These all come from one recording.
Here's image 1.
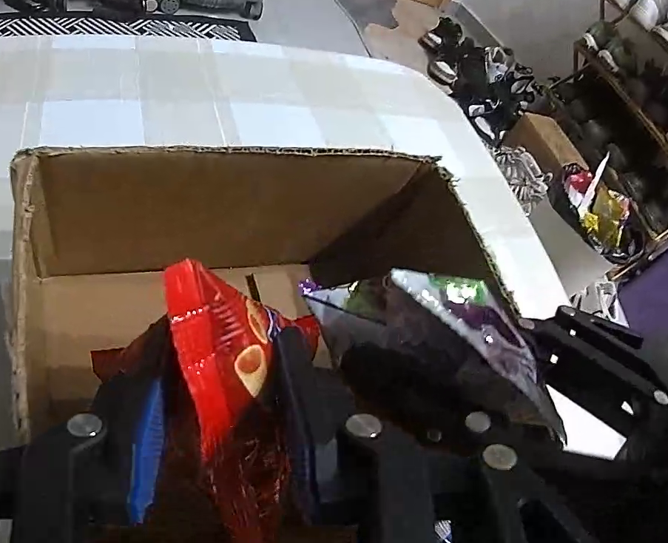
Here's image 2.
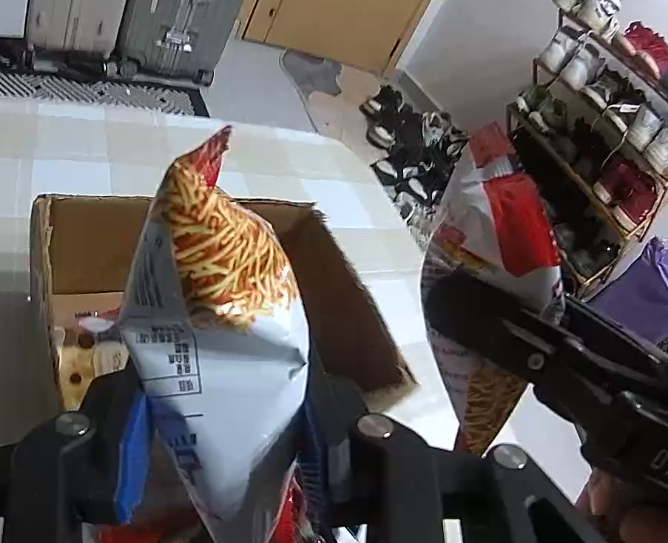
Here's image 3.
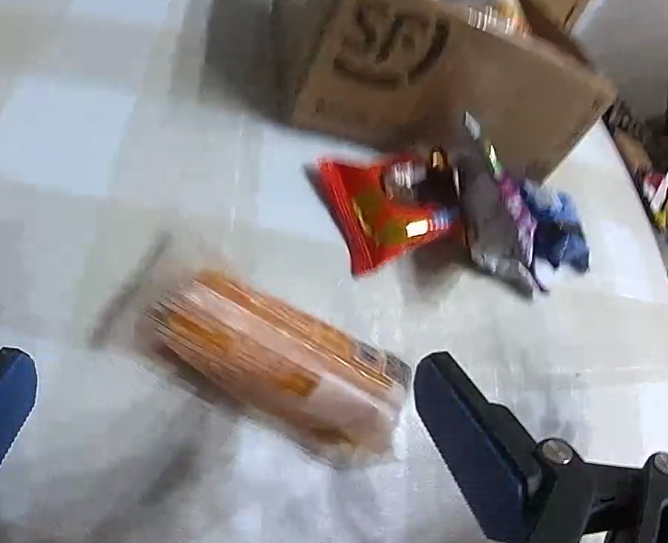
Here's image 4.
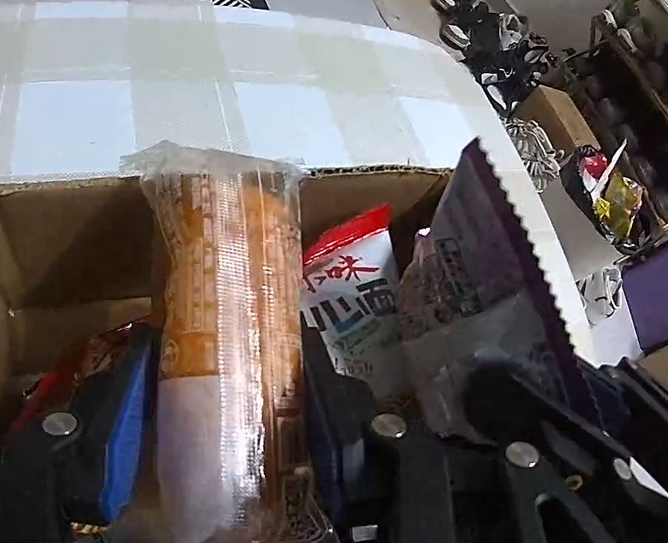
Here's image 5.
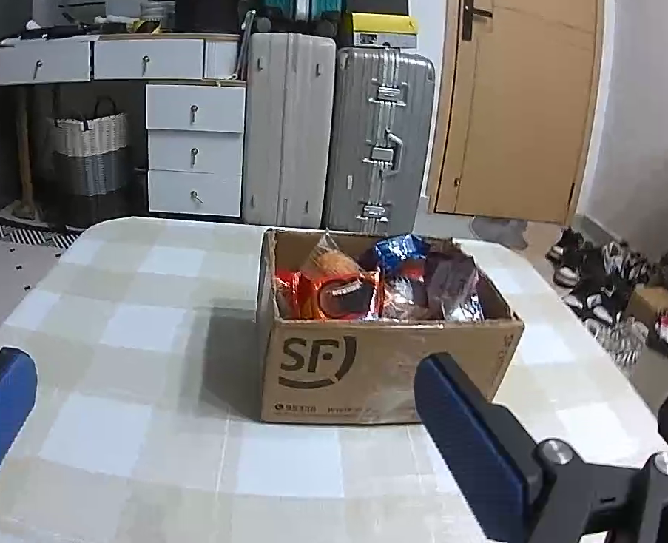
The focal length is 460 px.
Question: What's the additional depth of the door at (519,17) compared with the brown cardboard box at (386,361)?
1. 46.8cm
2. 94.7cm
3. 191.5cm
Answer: 3. 191.5cm

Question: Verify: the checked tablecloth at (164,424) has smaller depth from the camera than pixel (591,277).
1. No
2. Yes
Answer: 2. Yes

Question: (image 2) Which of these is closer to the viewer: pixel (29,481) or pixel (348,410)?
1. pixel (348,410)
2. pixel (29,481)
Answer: 2. pixel (29,481)

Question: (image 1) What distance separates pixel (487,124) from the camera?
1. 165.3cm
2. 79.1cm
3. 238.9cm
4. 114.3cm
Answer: 1. 165.3cm

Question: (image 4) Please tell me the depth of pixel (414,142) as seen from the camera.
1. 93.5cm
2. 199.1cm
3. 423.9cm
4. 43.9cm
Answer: 4. 43.9cm

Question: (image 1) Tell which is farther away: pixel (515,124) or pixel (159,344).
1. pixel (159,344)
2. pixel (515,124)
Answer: 2. pixel (515,124)

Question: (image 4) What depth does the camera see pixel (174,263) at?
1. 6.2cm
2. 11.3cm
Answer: 2. 11.3cm

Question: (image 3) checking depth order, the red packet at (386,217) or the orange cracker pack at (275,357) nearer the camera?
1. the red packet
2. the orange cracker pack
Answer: 2. the orange cracker pack

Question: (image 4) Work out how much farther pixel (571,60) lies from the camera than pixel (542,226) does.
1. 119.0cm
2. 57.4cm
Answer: 1. 119.0cm

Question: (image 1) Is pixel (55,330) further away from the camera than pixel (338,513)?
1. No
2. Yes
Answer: 2. Yes

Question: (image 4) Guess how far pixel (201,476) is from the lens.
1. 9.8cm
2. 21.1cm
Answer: 1. 9.8cm

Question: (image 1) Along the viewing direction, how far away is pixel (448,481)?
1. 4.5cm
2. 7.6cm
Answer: 2. 7.6cm

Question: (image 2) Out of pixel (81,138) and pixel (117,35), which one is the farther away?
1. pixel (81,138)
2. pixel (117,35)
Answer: 2. pixel (117,35)

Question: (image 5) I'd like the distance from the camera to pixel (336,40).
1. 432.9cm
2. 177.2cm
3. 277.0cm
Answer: 2. 177.2cm

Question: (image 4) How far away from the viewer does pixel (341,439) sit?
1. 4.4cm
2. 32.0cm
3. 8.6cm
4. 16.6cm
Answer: 3. 8.6cm

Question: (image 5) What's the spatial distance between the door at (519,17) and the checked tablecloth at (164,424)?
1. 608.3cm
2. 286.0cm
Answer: 2. 286.0cm

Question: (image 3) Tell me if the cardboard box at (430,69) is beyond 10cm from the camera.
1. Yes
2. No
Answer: 1. Yes

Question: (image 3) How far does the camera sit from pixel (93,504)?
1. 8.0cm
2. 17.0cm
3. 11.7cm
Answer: 2. 17.0cm

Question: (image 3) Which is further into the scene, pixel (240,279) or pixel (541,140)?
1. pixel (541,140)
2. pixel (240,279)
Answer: 1. pixel (541,140)

